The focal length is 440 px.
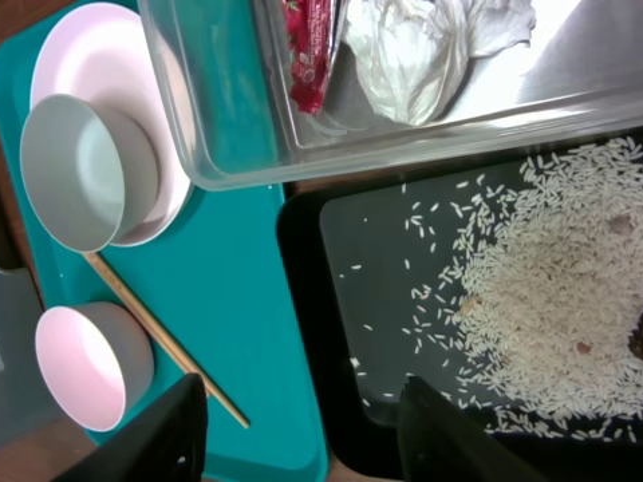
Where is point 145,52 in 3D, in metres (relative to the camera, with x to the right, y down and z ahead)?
(-0.133, -0.142, 0.319)

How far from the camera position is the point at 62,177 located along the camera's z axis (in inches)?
14.20

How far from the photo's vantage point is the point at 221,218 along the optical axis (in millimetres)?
331

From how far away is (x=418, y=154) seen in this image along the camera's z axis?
0.161 m

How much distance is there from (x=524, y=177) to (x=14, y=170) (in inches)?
17.48

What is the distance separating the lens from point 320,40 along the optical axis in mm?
236

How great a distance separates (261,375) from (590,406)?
222 millimetres

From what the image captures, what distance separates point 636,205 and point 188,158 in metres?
0.219

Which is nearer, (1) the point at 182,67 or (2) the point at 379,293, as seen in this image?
(1) the point at 182,67

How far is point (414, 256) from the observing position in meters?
0.274

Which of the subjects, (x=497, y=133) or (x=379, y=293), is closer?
(x=497, y=133)

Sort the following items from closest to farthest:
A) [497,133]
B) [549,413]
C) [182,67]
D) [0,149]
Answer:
[497,133], [182,67], [549,413], [0,149]

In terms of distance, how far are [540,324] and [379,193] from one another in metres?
0.118

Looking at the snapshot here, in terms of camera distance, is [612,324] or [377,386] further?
[377,386]

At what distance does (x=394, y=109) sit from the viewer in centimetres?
22.1

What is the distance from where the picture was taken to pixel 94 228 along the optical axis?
1.172ft

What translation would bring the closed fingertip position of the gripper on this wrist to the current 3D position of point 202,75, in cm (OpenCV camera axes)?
(-5.5, -11.8, 12.2)

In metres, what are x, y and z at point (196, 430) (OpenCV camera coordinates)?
(-0.026, 0.039, 0.087)

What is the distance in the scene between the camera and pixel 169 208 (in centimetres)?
34.3

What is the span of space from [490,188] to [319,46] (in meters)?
0.123

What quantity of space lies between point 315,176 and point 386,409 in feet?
0.660

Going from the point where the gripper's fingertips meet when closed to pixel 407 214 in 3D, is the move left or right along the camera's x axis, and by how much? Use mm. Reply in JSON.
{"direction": "right", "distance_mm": 57}

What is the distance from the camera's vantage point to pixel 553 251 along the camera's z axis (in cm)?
23.9

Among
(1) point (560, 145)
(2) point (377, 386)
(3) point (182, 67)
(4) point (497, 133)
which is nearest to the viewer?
(4) point (497, 133)

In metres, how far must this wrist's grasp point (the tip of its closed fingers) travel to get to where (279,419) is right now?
0.281

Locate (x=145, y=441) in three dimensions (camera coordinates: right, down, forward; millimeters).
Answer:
(-26, 30, 63)

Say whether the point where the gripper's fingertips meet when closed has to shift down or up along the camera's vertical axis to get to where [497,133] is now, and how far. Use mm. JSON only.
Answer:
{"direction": "up", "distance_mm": 72}
